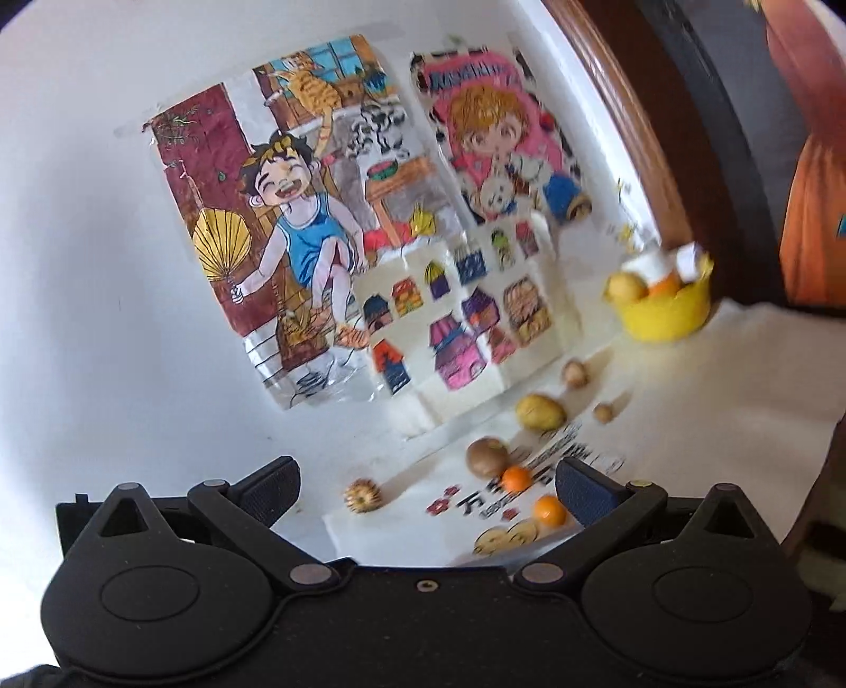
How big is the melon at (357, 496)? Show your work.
Real size ≈ 5.2 cm
Edges: (344, 500), (380, 491)
Apparent size = sqrt((380 - 344)^2 + (500 - 491)^2) = 37 px
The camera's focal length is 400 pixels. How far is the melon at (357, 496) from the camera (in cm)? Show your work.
Distance from the camera = focal length * real size / apparent size = 400 * 5.2 / 37 = 56.2 cm
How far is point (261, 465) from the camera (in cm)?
54.8
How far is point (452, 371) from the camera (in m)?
0.613
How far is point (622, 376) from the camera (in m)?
0.564
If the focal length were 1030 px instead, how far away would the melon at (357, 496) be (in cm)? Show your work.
Distance from the camera = focal length * real size / apparent size = 1030 * 5.2 / 37 = 144.8 cm
